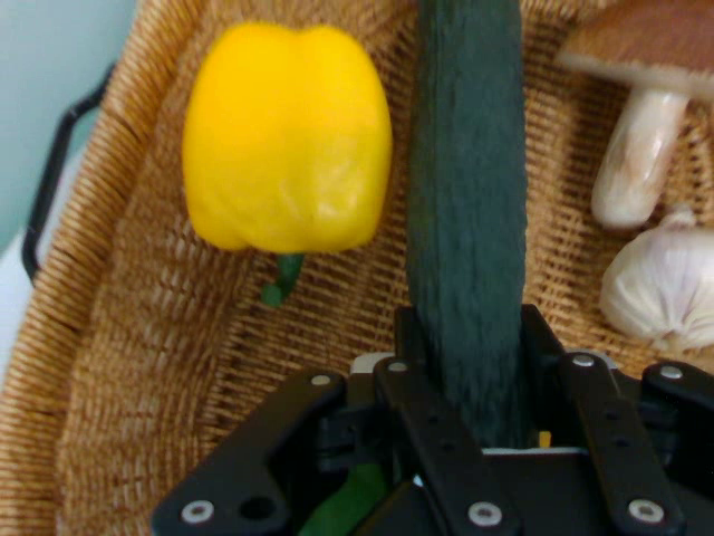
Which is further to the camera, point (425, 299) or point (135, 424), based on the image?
point (135, 424)

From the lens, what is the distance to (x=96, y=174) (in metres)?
0.221

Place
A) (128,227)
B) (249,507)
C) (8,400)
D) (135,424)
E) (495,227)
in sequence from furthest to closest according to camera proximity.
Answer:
1. (135,424)
2. (128,227)
3. (8,400)
4. (495,227)
5. (249,507)

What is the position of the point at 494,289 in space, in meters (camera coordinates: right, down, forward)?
(0.035, 0.006, 0.171)

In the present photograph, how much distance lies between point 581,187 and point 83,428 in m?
0.214

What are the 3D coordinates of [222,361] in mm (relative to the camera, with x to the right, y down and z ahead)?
(-55, 39, 277)

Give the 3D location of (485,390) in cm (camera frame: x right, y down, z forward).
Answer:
(3.2, 3.1, 16.8)

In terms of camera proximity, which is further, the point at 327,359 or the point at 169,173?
the point at 327,359

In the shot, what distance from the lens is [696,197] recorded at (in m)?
0.280

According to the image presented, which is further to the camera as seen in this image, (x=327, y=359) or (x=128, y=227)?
(x=327, y=359)

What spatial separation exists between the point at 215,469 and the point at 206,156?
0.436 feet

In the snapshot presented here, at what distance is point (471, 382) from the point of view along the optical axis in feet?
0.551

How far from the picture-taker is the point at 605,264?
0.903ft

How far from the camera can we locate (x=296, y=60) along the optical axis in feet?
0.749

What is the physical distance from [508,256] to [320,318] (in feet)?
0.395

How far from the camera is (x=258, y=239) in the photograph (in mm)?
224

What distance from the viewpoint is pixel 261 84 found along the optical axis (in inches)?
8.85

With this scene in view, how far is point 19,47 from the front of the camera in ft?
1.027

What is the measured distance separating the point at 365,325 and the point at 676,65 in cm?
14.6

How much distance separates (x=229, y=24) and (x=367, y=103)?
7.2 cm

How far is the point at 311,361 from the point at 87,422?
0.086 metres

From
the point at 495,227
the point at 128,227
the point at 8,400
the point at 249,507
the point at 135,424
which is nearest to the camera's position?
the point at 249,507

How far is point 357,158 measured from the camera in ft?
0.736
